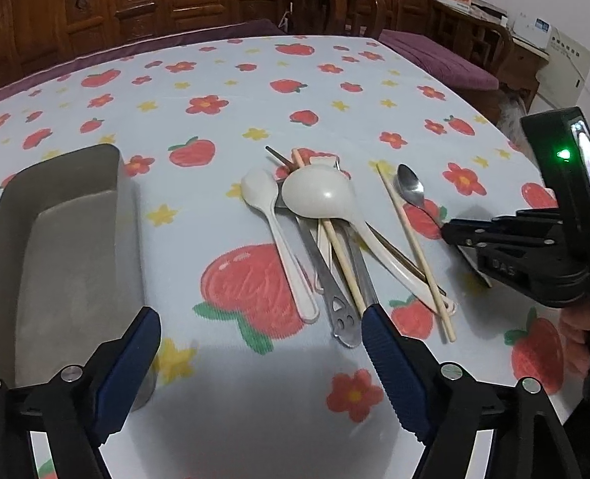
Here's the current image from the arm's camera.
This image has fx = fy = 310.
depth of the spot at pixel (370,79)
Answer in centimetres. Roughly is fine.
47 centimetres from the camera.

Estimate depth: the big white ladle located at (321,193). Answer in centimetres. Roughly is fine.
It's about 23 centimetres away.

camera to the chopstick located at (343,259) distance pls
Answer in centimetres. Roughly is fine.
Roughly 22 centimetres.

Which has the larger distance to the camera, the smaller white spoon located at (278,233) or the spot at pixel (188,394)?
That would be the smaller white spoon located at (278,233).

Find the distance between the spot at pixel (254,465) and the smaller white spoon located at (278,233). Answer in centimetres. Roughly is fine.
Roughly 16 centimetres in a straight line.

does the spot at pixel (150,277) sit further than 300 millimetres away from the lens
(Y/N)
N.

